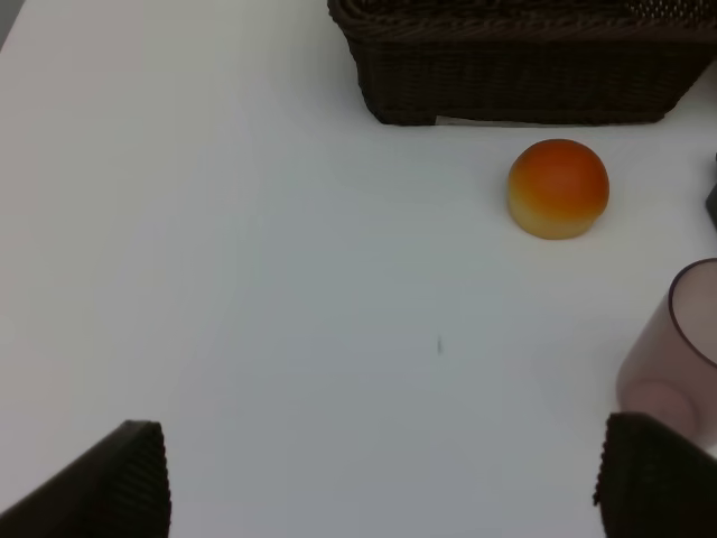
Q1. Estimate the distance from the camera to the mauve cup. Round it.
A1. The depth at the mauve cup is 12 in.

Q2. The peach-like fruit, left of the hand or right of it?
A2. To line up with the peach-like fruit, the gripper must shift right.

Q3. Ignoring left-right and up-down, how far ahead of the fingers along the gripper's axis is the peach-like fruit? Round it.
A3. The approach depth from the fingertips to the peach-like fruit is about 13 in.

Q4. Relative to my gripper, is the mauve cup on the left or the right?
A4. In this image, the mauve cup sits on the gripper's right.

